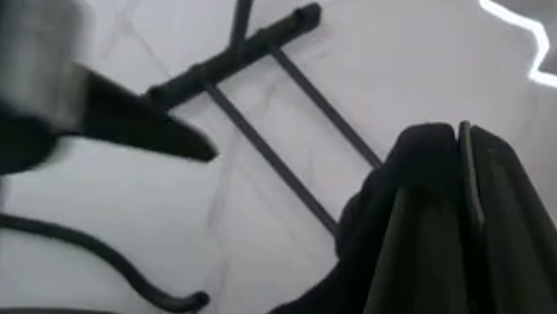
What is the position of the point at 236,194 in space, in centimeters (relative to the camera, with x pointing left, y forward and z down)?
(6.3, 103.7, 6.0)

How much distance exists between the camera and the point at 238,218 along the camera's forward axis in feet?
3.353

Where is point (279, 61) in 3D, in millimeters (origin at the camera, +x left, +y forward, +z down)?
(-5, 1154, -173)

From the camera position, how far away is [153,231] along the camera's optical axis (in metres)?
0.990

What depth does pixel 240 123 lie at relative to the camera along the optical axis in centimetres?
109.0

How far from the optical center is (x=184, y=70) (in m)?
1.110

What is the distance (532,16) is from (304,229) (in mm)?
700

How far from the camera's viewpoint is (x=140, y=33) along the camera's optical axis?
44.27 inches

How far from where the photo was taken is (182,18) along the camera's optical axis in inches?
45.43

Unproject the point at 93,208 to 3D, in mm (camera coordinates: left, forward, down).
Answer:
(264, 990, 75)

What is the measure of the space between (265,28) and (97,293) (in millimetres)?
523

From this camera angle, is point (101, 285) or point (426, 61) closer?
point (101, 285)

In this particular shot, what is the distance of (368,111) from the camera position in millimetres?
1148

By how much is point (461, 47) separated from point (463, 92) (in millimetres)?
105

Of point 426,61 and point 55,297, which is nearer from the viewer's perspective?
point 55,297

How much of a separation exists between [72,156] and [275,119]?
0.319m

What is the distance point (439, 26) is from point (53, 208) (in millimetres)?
788

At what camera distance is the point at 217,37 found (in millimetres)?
1152

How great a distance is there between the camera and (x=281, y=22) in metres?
1.162

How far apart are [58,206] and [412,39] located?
0.703 meters

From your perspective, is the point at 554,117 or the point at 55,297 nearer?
the point at 55,297
